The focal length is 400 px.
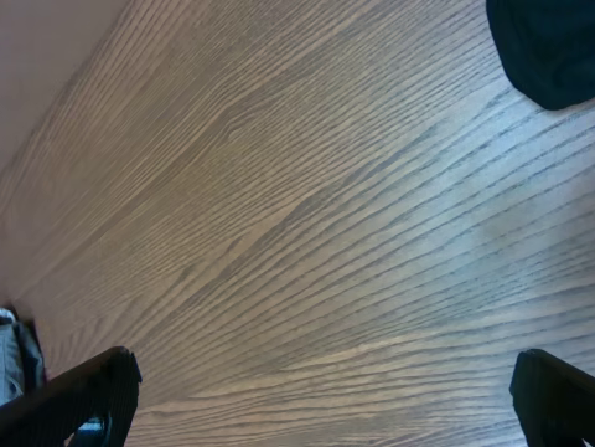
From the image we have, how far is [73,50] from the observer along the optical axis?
43.2cm

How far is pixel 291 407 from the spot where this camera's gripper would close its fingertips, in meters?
0.289

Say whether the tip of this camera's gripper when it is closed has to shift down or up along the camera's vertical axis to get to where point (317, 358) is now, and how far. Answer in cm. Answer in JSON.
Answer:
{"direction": "down", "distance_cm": 7.6}

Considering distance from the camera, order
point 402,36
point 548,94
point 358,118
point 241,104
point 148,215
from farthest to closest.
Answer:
point 148,215
point 241,104
point 358,118
point 402,36
point 548,94

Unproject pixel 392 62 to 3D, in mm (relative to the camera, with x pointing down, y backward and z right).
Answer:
(-107, -264, 64)

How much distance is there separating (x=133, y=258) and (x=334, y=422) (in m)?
0.273

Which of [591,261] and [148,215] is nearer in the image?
[591,261]

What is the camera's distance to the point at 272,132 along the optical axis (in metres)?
0.326

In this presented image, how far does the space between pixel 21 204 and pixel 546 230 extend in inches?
24.98

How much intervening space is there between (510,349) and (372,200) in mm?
132

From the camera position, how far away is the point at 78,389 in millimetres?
76

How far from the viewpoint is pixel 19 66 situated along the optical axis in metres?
0.422

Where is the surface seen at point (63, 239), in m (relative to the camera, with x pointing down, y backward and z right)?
(0.020, -0.529, -0.295)

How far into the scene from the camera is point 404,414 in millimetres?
293

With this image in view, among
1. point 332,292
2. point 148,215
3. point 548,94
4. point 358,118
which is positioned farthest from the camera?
point 148,215

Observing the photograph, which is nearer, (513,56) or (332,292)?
(513,56)

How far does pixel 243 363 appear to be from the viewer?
380mm

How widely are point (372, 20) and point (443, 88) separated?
2.73 inches

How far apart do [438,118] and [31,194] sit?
1.777ft

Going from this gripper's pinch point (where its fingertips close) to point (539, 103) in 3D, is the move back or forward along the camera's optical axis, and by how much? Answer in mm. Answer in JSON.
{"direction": "forward", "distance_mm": 109}

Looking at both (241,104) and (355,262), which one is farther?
(241,104)

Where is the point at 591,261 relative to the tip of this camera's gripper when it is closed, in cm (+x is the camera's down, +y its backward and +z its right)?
(-1.3, -12.0, 16.0)

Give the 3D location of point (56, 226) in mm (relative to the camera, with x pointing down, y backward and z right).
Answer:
(4, -536, -309)

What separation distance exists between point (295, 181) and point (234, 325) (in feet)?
0.499

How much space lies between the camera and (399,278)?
0.282 meters

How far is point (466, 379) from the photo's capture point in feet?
0.864

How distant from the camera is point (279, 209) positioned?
33.3 cm
